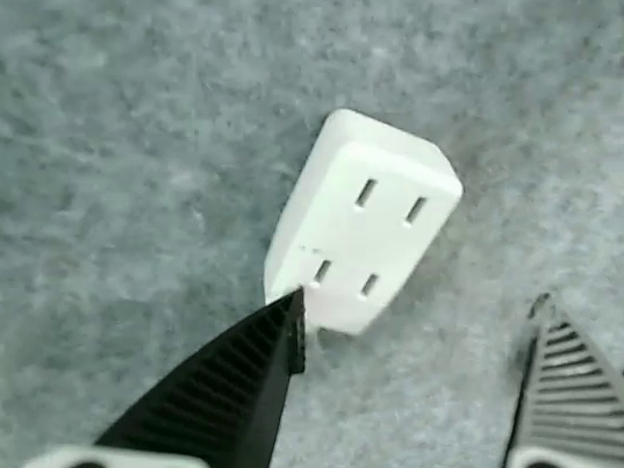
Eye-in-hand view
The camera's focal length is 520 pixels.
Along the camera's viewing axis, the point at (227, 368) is 10cm out.
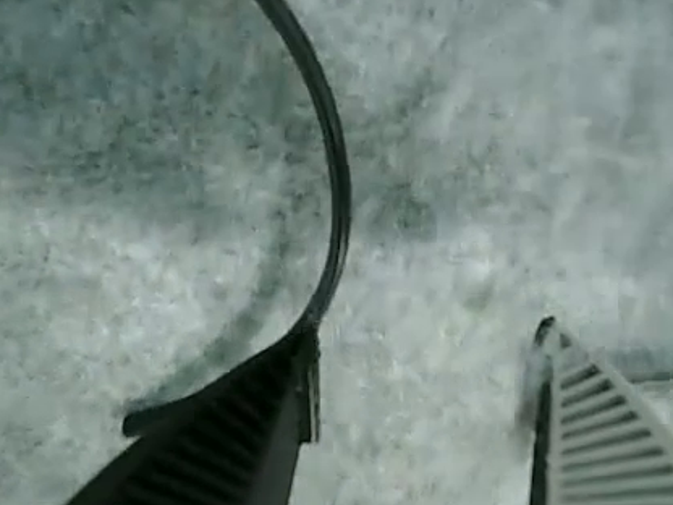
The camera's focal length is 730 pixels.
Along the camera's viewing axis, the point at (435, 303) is 14cm out.
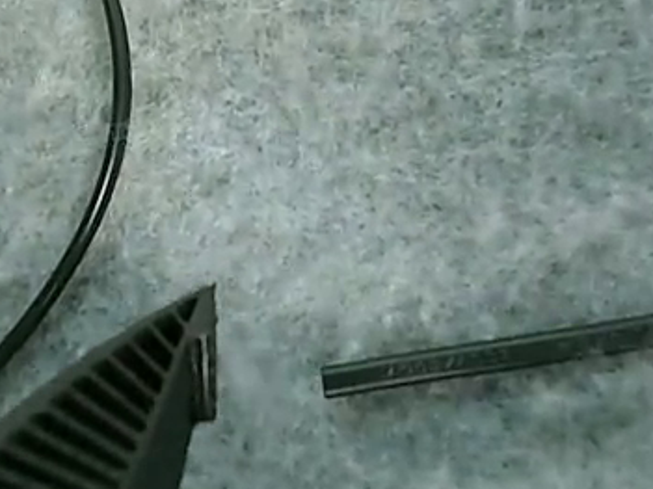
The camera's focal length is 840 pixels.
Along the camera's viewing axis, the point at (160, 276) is 16cm out.
